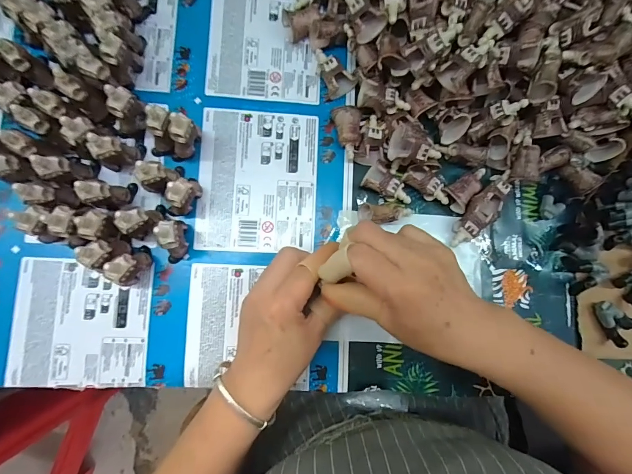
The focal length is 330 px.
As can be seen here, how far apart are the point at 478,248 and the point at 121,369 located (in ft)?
1.139

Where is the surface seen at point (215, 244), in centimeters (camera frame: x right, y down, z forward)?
(-9.2, 0.7, 30.6)

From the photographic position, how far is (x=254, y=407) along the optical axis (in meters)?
0.245

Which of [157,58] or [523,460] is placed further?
[157,58]

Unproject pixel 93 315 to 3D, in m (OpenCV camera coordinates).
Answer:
(-0.192, 0.068, 0.287)

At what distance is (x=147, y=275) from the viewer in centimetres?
29.6

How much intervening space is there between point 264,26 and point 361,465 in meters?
0.381

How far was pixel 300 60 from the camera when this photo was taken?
0.332m

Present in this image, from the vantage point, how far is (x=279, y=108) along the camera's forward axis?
326 mm

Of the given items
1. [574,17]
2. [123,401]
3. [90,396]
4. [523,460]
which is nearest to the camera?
[523,460]

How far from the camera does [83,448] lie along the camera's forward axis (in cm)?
80.7

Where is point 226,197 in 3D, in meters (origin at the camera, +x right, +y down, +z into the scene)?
(-0.084, -0.037, 0.312)

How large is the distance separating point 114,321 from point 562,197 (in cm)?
44.1

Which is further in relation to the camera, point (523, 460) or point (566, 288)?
point (566, 288)

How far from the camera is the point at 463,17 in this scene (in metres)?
0.289

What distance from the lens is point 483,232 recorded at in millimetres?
331

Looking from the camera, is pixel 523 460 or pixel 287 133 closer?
pixel 523 460

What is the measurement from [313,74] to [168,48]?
0.141m

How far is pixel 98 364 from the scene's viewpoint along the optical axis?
0.935ft

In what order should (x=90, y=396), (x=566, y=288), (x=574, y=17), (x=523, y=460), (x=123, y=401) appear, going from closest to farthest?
(x=523, y=460) < (x=574, y=17) < (x=566, y=288) < (x=90, y=396) < (x=123, y=401)

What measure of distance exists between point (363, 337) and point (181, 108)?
27.5cm

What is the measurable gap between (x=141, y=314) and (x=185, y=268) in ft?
0.176

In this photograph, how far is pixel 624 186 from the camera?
324mm
